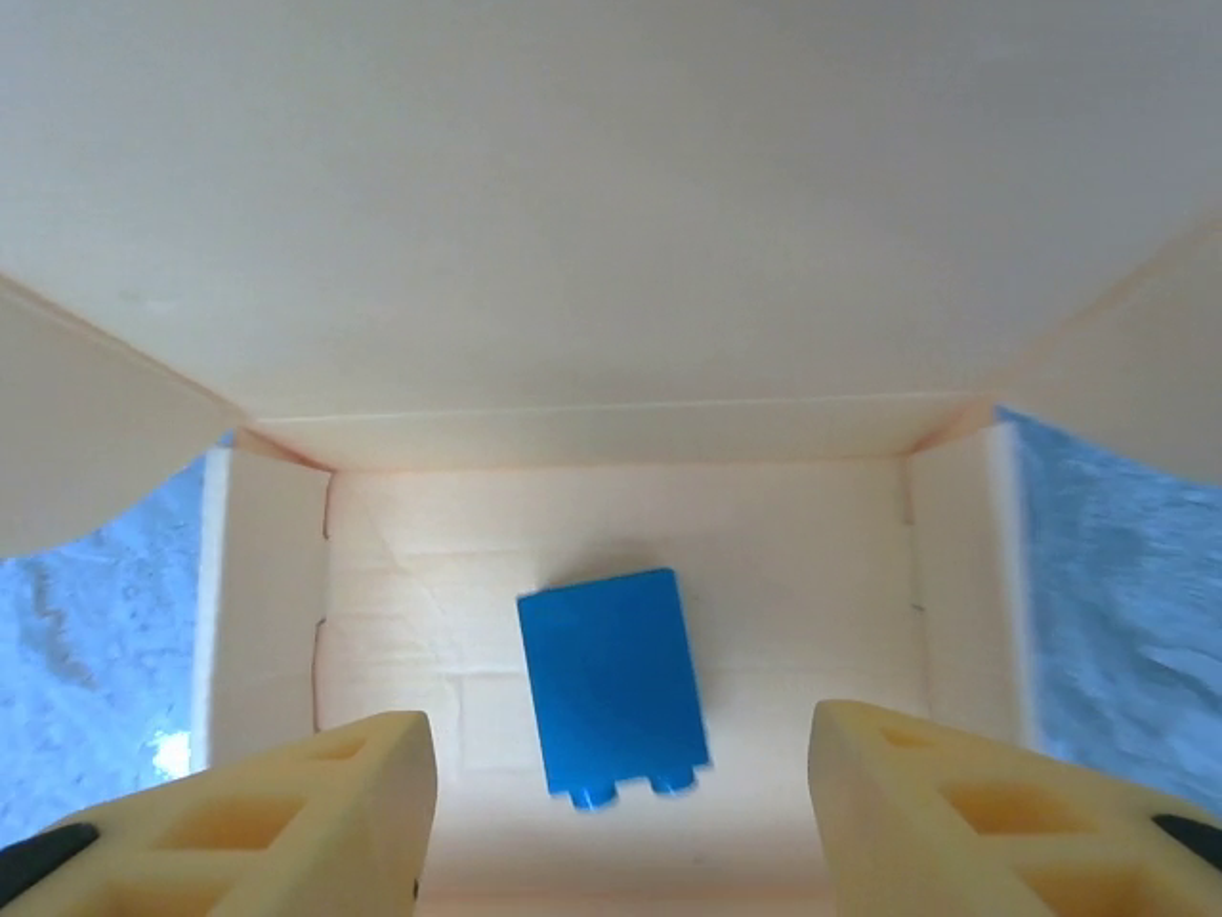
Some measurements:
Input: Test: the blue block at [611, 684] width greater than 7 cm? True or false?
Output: false
